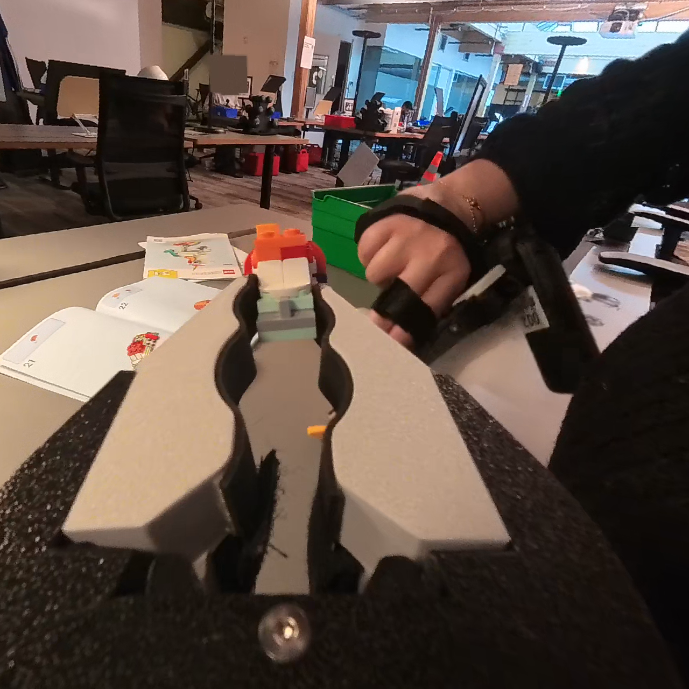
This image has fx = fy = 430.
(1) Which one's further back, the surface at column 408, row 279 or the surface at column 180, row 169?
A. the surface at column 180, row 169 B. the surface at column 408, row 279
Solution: A
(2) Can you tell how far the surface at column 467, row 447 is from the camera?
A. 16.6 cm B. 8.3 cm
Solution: B
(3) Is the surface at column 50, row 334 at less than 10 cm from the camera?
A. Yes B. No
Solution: B
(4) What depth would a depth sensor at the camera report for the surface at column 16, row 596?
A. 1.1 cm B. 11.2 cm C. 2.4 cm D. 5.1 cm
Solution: D
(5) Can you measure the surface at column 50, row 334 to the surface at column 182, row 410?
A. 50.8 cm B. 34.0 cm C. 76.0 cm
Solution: B
